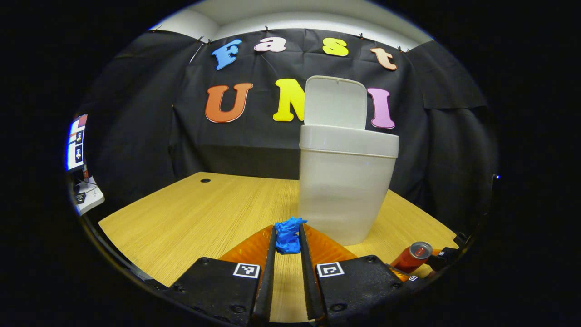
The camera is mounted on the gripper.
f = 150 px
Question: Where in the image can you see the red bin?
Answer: I don't see a red bin.

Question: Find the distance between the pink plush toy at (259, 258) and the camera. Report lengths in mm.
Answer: This image doesn't seem to have a pink plush toy in it.

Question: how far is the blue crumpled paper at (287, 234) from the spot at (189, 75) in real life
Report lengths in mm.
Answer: about 1234 mm

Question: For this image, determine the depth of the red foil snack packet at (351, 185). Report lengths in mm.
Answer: I can't answer that: there isn't a red foil snack packet in the photo.

